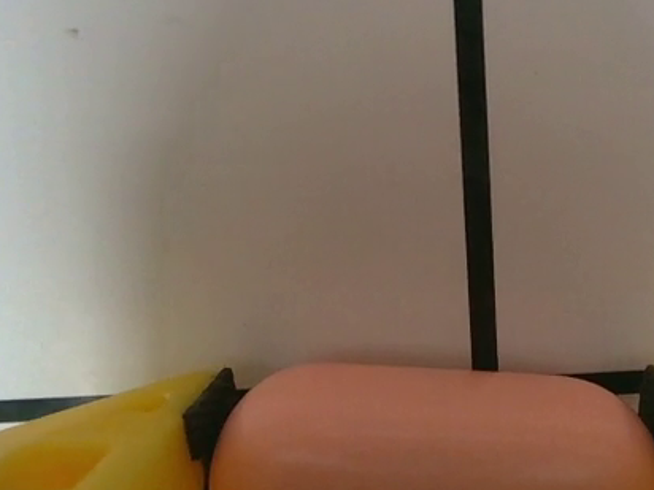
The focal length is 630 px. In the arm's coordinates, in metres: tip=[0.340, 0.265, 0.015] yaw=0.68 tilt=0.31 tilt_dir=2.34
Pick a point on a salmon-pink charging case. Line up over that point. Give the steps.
Salmon-pink charging case: pixel (432, 467)
Where the gripper would land: (437, 402)
Gap right in the picture ≈ 0.000 m
Gap up in the picture ≈ 0.001 m
Picture right, in the arm's axes = (cos(yaw), sin(yaw)) = (cos(0.68), sin(0.68)) = (0.778, 0.629)
Picture up, in the arm's axes = (-sin(yaw), cos(yaw)) = (-0.629, 0.778)
Move = gap right × picture right + gap up × picture up = 0.000 × (0.778, 0.629) + 0.001 × (-0.629, 0.778) = (-0.001, 0.001) m
New position = tip + move = (0.340, 0.265) + (-0.001, 0.001) = (0.339, 0.266) m
Distance to move = √((-0.001)² + 0.001²) = 0.001 m
Already lined up (within 0.02 m)? 0.001 < 0.02, so yes
